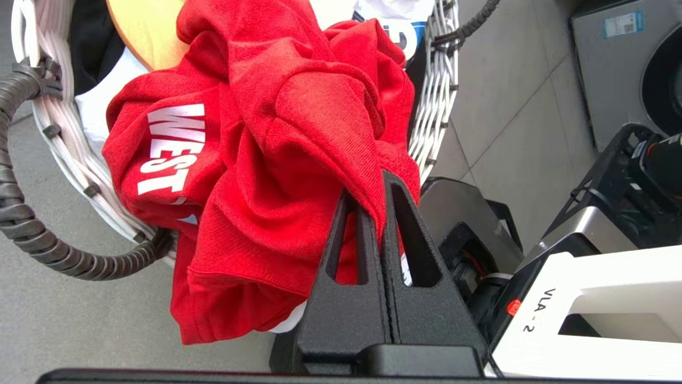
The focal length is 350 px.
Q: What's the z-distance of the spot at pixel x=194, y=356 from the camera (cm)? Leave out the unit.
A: 58
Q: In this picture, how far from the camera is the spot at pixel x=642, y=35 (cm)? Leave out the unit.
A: 111
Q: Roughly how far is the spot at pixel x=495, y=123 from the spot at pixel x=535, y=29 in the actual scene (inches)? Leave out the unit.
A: 15
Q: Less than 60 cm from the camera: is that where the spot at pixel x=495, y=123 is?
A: No.
